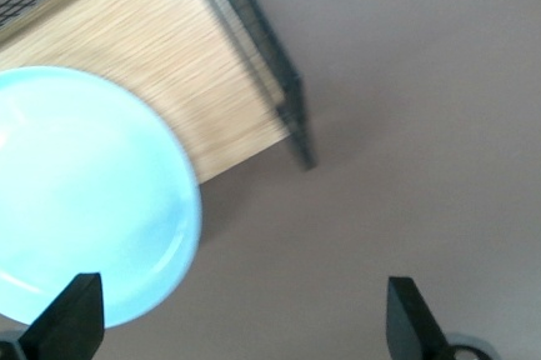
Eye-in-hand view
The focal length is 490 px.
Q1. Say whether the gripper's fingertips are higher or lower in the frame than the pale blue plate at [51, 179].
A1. lower

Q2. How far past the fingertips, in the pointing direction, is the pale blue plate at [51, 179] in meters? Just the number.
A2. 0.155

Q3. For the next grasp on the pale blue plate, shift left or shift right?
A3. left

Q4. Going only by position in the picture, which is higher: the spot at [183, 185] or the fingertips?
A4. the spot at [183, 185]

